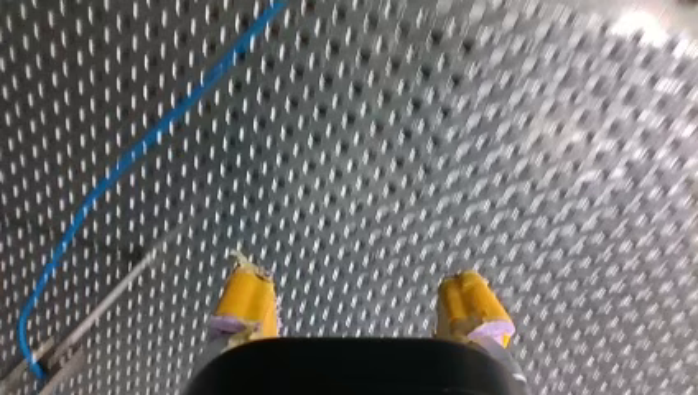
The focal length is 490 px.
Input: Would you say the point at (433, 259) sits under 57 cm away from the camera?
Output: Yes
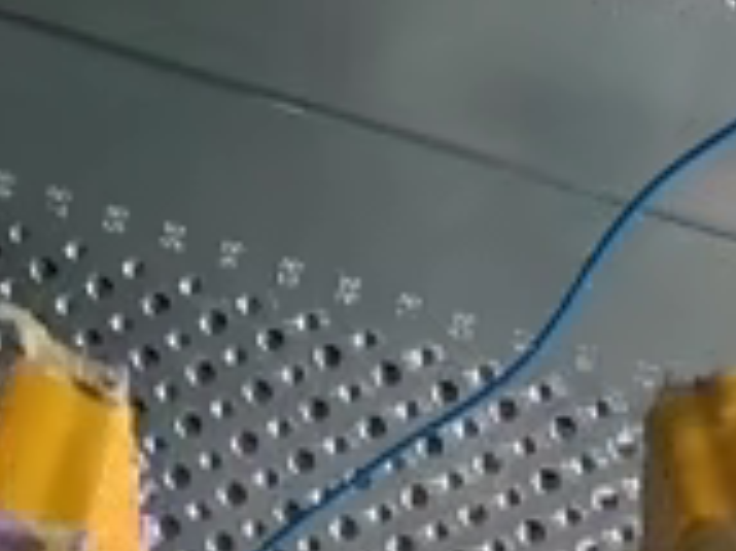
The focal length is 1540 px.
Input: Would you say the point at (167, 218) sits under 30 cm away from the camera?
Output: No
